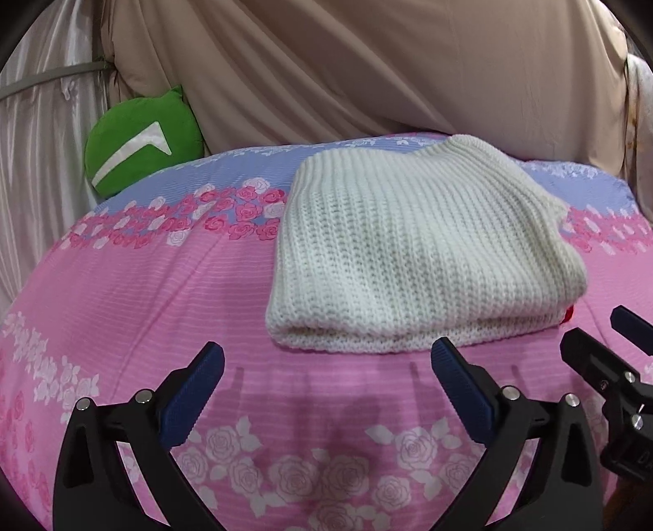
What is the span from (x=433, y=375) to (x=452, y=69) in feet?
1.691

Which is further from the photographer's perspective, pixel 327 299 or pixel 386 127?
pixel 386 127

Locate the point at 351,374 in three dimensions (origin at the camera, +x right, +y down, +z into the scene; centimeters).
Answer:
(1.4, 6.0, 13.1)

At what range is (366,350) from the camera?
0.139m

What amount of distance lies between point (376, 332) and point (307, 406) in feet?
0.175

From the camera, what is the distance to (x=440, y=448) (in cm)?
9.3

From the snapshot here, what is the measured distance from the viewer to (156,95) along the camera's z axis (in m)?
0.431

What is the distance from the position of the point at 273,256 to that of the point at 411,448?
17.6cm

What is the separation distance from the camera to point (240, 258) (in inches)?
8.50

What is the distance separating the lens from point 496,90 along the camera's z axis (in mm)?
336

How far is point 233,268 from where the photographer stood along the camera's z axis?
0.673 ft

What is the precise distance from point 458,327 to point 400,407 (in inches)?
2.20

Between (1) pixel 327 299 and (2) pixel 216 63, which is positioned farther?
(2) pixel 216 63

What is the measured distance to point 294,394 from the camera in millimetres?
123

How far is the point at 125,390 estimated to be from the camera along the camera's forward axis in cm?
11.7

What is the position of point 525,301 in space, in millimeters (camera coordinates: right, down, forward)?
(112, 20, 109)

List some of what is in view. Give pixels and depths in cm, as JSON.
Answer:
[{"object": "bed", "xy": [132, 295], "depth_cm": 18.6}, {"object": "green cushion", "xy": [141, 142], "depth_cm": 45.2}, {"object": "white knitted sweater", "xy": [421, 254], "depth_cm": 12.7}]

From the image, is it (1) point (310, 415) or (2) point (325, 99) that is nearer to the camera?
(1) point (310, 415)
